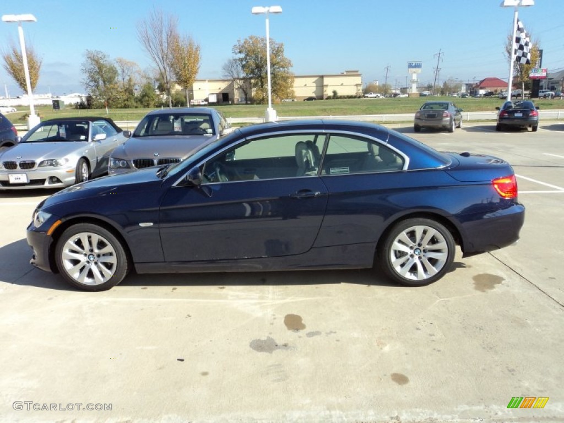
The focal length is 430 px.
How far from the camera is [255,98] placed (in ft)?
258

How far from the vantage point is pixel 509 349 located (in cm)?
307

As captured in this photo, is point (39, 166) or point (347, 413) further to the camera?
point (39, 166)

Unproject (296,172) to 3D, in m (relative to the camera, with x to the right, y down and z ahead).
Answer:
(0.13, -0.35, 3.96)

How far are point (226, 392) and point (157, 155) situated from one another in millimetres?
5062

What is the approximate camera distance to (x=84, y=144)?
345 inches

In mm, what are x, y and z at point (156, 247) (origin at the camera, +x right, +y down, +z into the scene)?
(-1132, 326, 3910)

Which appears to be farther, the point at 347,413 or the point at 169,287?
the point at 169,287

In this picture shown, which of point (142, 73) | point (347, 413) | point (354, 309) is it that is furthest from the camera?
point (142, 73)

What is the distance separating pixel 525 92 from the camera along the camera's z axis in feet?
257

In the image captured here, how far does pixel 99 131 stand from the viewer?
956cm

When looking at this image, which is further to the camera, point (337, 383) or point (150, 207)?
point (150, 207)

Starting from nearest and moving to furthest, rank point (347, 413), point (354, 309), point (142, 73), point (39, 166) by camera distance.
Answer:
1. point (347, 413)
2. point (354, 309)
3. point (39, 166)
4. point (142, 73)

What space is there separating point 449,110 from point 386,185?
1769 cm

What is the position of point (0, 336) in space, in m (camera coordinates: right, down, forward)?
(-2.20, 0.98, 3.38)

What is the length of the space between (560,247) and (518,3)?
71.6 ft

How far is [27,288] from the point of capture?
423 centimetres

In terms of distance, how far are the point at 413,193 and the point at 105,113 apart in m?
40.4

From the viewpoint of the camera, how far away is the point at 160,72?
29328mm

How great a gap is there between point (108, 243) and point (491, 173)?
3.62 m

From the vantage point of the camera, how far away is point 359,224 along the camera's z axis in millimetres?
3869

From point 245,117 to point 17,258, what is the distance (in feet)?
87.6

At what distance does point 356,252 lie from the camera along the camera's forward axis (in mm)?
3930
